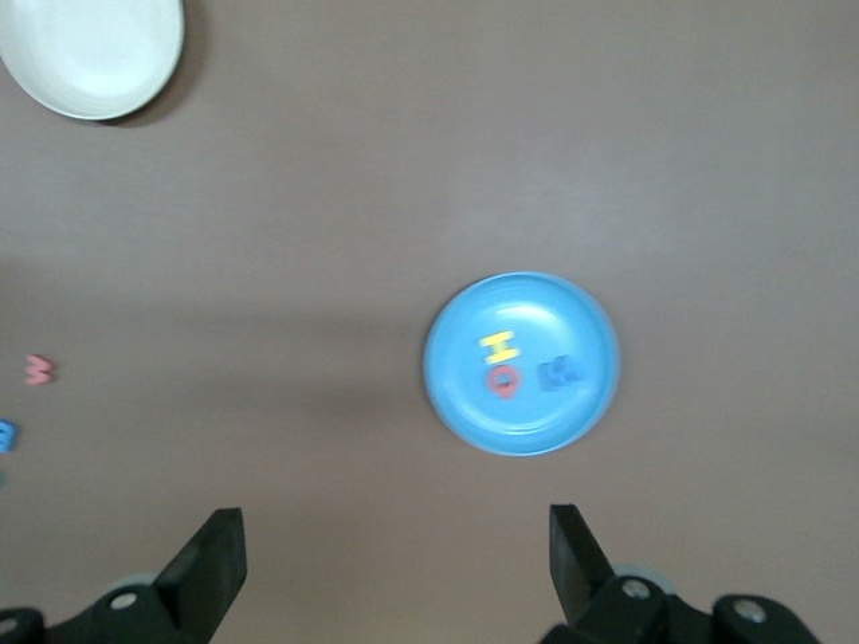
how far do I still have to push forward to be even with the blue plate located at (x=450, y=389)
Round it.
The blue plate located at (x=450, y=389) is 40 cm ahead.

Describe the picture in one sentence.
Seen from above, a blue plate with a few colourful toy letters sits on a plain greyish-brown surface, with a white dish in the top left corner, more small letters at the left edge and two black gripper fingers at the bottom.

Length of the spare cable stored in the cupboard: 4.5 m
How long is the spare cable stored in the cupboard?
The spare cable is 4.5 m long.

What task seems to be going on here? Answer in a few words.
Sorting toy letters onto a plate

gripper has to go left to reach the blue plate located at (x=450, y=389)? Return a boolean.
False

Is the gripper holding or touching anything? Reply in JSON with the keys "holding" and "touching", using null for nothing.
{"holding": null, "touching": null}

